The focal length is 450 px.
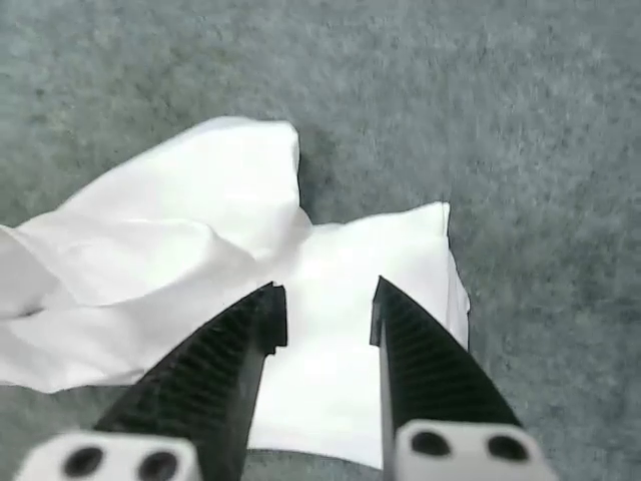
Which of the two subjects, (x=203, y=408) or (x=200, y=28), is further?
(x=200, y=28)

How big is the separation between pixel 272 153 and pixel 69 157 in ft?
0.374

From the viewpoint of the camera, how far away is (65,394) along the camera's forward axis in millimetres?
236

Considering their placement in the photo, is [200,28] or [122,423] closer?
[122,423]

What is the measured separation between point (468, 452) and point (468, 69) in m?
0.194

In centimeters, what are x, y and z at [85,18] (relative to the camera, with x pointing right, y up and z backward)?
(-12.1, 11.4, -24.2)

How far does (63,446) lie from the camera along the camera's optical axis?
0.075 m

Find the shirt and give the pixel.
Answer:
[201, 242]

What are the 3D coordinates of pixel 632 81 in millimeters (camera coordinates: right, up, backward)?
(150, 72, -214)

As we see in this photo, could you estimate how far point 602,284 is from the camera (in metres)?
0.213

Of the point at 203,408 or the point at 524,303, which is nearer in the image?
the point at 203,408

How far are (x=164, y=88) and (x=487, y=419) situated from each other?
21.8 cm

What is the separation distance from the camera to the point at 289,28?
0.770 ft

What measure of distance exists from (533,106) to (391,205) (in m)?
0.082

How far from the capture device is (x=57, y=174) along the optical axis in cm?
24.0

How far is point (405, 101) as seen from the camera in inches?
8.86

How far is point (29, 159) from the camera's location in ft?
0.794

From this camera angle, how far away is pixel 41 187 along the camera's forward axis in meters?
0.241
